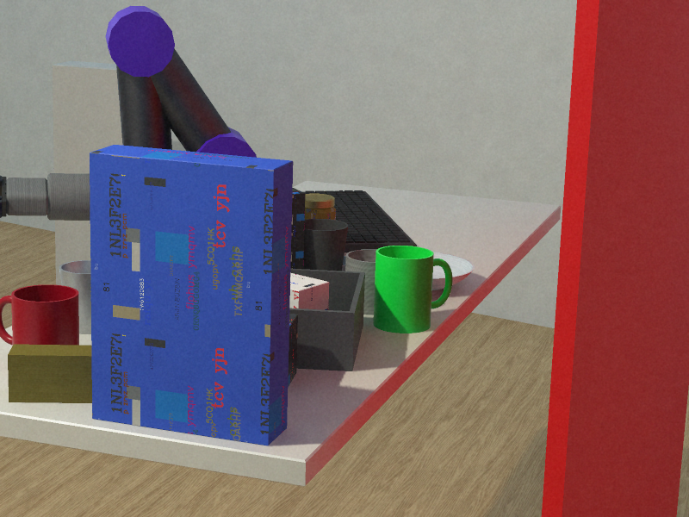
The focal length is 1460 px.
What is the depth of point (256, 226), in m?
1.50
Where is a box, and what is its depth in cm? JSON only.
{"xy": [190, 291], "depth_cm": 153.8}
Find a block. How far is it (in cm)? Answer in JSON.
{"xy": [50, 374], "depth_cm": 165.0}
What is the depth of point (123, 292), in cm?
156.4
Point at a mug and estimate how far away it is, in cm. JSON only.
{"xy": [406, 289], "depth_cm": 194.9}
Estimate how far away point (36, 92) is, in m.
6.16
